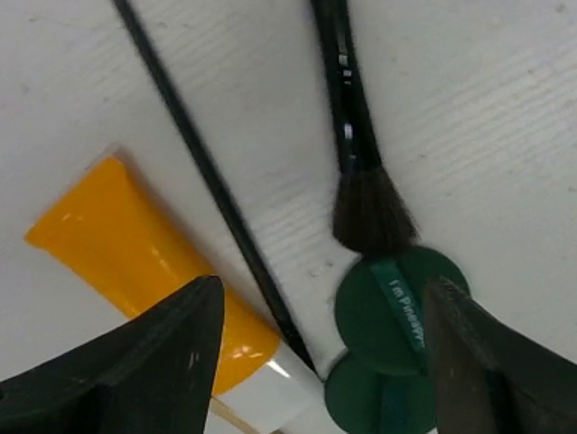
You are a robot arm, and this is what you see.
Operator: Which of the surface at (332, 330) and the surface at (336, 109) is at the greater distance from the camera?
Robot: the surface at (332, 330)
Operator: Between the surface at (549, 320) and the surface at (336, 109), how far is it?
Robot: around 0.120 meters
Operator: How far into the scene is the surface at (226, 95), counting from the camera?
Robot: around 0.195 meters
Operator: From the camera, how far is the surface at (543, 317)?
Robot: around 0.223 meters
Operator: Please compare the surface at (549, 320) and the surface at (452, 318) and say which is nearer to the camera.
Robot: the surface at (452, 318)
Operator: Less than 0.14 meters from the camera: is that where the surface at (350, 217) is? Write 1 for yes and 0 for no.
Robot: 0
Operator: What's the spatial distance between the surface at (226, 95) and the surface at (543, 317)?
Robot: around 0.146 meters
